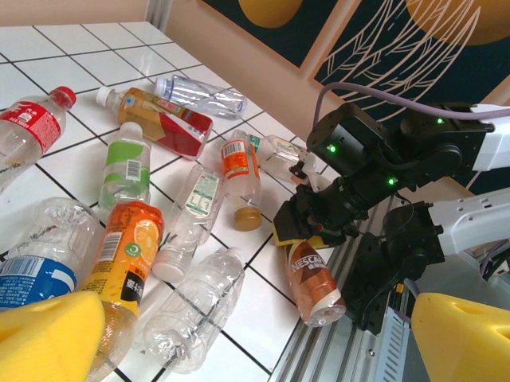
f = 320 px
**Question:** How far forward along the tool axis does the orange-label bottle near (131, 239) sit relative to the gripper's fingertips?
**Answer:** 20.0 centimetres

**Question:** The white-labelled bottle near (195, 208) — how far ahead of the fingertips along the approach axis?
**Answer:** 27.3 centimetres

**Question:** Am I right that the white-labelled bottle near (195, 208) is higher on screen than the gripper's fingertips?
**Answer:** Yes

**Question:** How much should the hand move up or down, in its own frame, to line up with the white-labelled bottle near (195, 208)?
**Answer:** Down 12.0 centimetres

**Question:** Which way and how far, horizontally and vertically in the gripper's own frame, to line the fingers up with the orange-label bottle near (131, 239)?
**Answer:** Left 12.8 centimetres / down 11.5 centimetres

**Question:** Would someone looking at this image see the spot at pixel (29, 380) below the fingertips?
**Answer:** Yes

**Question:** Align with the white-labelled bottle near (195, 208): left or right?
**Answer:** Left

